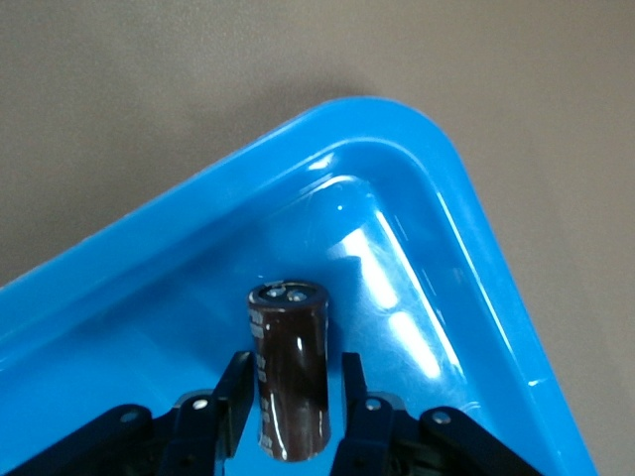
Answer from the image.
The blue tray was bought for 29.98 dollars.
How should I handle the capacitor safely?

Make sure it is discharged first, and hold it by its sleeve without touching the terminals.

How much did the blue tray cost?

The blue tray cost 29.98 dollars.

Please tell me the depth of the dark capacitor at (290, 370) as seen from the camera. I need it in millimetres. Return JSON.

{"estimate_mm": 135}

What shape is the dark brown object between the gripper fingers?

A cylinder

What depth does the camera see the surface at (529, 102) at? I need it in millimetres. Return JSON.

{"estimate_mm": 152}

So how far away from us is the surface at (126, 132) in this picture? I need it in millimetres. Return JSON.

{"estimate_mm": 137}

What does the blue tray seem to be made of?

Glossy plastic

